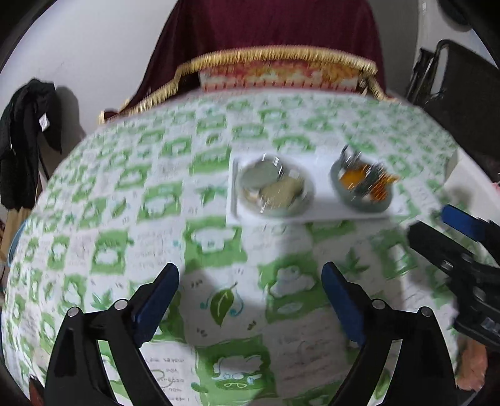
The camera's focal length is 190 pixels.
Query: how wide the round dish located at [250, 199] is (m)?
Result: ~0.067 m
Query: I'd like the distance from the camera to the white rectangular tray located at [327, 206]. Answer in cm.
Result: ~15.7 cm
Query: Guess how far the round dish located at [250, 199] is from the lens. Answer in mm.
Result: ~157 mm
